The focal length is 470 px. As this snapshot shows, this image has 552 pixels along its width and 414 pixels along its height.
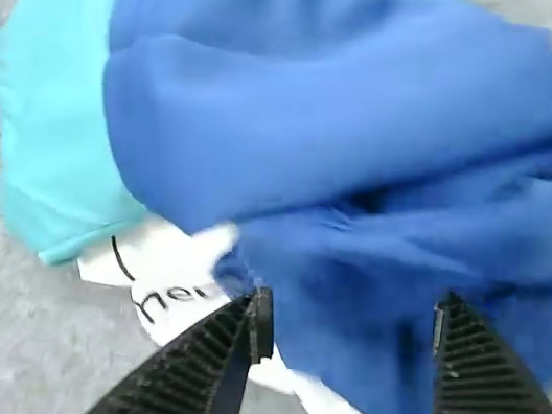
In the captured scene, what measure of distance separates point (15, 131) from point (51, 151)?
26 mm

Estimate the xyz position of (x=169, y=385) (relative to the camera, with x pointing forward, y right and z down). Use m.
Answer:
(0.090, -0.020, 0.034)

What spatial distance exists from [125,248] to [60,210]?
3.1 cm

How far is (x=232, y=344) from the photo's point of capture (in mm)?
104

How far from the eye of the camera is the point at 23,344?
22.7cm

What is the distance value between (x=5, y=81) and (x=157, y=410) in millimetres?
200

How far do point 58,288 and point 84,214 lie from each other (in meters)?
0.050

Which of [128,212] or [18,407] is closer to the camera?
[128,212]

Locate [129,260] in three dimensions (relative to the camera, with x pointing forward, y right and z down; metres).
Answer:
(0.213, -0.065, 0.024)

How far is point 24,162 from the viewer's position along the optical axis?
21.0 cm

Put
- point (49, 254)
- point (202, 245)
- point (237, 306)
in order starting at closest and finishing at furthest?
point (237, 306) < point (202, 245) < point (49, 254)

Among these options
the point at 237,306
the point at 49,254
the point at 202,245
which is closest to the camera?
the point at 237,306

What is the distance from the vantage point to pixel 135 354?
220 mm

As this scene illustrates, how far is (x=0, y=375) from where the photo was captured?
0.226 meters

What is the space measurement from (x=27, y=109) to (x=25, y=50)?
2.8cm

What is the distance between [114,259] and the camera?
0.711 feet

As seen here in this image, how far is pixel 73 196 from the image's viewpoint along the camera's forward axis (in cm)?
20.2

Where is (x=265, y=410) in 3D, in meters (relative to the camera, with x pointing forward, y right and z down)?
(0.209, -0.005, 0.089)

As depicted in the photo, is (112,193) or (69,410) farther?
(69,410)

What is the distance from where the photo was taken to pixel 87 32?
206 millimetres

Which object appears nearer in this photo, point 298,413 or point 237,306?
point 237,306

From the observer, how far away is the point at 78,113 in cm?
20.3

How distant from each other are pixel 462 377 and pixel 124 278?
166 millimetres
